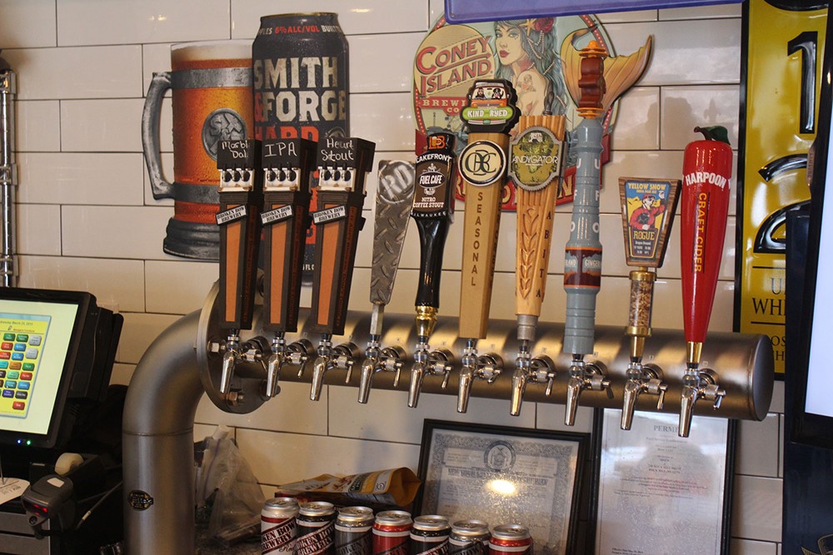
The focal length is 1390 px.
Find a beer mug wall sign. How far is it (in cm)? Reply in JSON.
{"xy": [197, 136], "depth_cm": 266.2}
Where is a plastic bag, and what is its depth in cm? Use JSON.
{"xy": [226, 490], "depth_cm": 251.5}
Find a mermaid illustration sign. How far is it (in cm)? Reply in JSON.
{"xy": [523, 68], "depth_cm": 245.0}
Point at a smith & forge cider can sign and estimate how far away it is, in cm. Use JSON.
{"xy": [301, 87], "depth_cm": 258.2}
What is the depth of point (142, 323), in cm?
274.6
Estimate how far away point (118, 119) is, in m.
2.750
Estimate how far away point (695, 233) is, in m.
1.977
